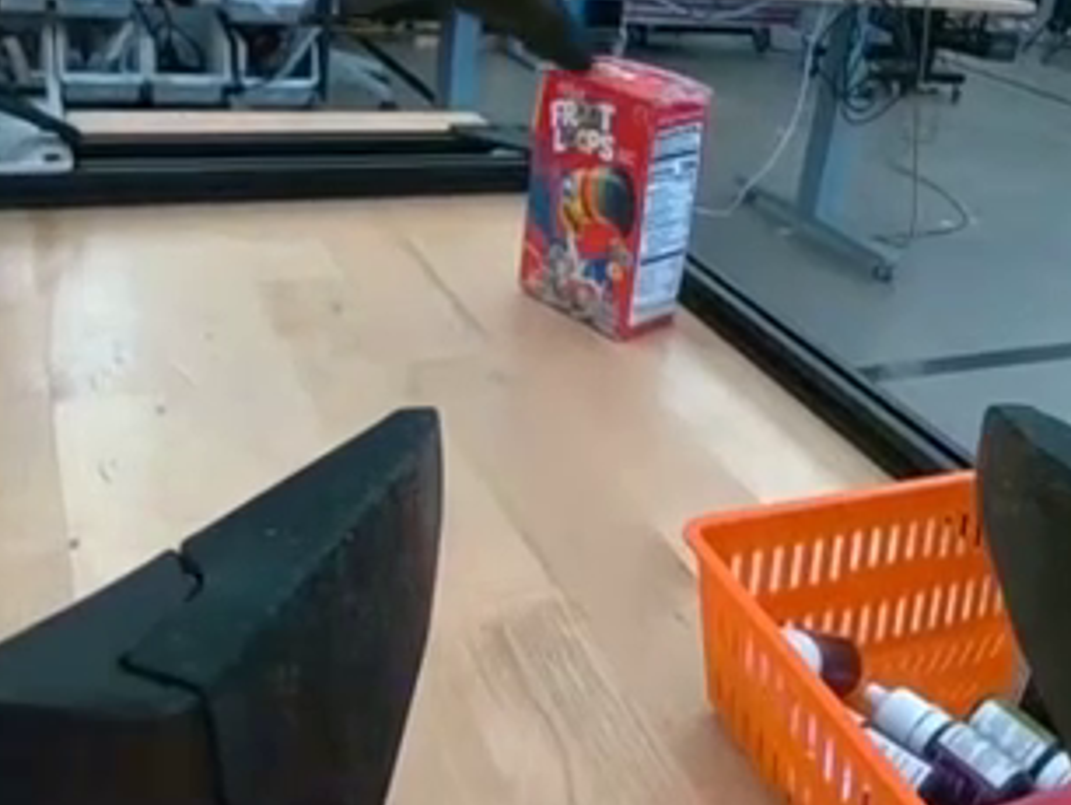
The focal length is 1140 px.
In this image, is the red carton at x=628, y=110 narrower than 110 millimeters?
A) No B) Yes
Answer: B) Yes
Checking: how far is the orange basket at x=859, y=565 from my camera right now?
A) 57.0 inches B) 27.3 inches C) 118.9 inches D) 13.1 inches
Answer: D) 13.1 inches
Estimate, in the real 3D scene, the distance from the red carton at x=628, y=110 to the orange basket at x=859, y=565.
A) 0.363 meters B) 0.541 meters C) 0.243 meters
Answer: C) 0.243 meters
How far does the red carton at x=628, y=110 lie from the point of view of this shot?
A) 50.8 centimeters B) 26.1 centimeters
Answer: A) 50.8 centimeters
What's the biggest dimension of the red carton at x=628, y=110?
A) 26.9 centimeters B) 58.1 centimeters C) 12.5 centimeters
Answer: C) 12.5 centimeters
